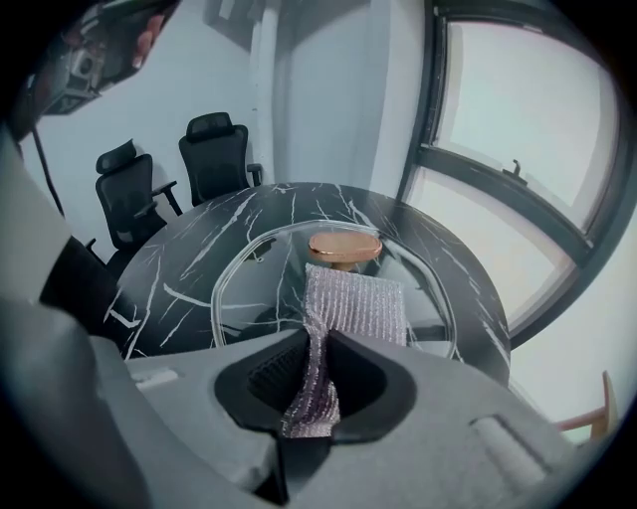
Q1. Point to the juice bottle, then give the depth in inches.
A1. No juice bottle in view, so I can't say.

Q2. Find a knob. Give the pixel, then the depth in inches.
A2. column 342, row 246, 5in

Q3. Roughly how far is the spot at pixel column 333, row 135 from the spot at pixel column 214, row 169 in the actual scene?
A3. It comes to 35in.

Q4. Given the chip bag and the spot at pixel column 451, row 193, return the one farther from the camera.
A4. The camera can't see the chip bag from here.

